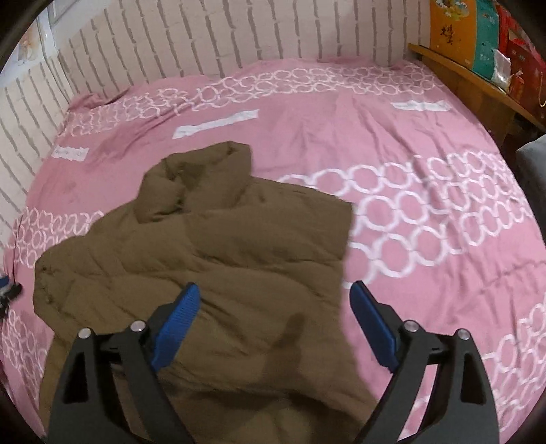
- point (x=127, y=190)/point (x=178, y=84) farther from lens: point (x=178, y=84)
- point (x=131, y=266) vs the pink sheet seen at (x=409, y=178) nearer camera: point (x=131, y=266)
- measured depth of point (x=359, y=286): 4 in
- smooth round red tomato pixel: no smooth round red tomato in view
